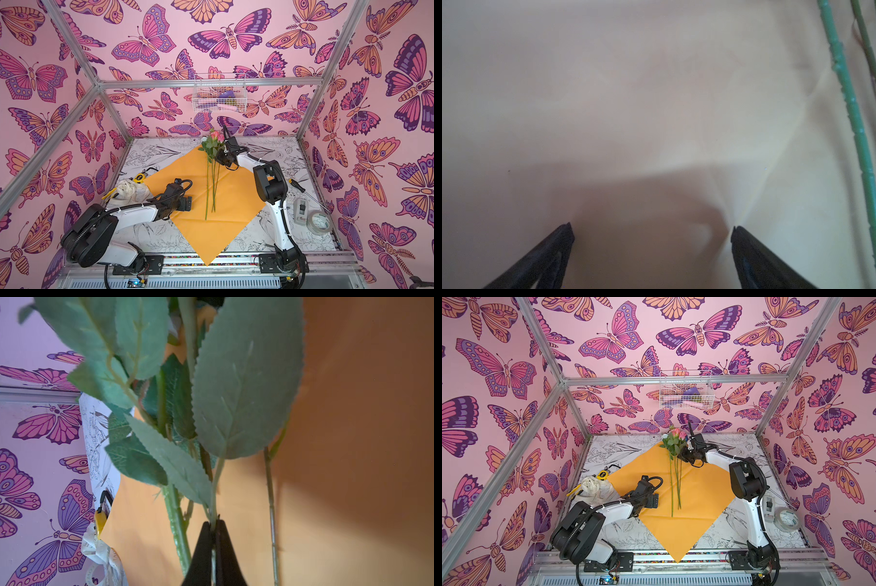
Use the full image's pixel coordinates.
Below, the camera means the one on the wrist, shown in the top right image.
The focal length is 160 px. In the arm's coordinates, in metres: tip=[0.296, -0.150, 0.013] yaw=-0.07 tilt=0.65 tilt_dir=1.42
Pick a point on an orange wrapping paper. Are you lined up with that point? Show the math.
Orange wrapping paper: pixel (629, 101)
Going straight down, the gripper lands at: (648, 232)
Error right in the picture ≈ -0.013 m
Error up in the picture ≈ 0.077 m
Picture right, in the arm's axes = (cos(yaw), sin(yaw)) = (cos(-0.07), sin(-0.07)) = (0.998, -0.070)
Picture up, in the arm's axes = (-sin(yaw), cos(yaw)) = (0.070, 0.998)
Move = error right · picture right + error up · picture up = -0.013 · (0.998, -0.070) + 0.077 · (0.070, 0.998) = (-0.008, 0.078) m
Goal = tip + move = (0.296, -0.150) + (-0.008, 0.078) = (0.288, -0.072) m
Distance to move = √((-0.008)² + 0.078²) = 0.078 m
Lined up (within 0.02 m)? 0.078 ≥ 0.02, so no
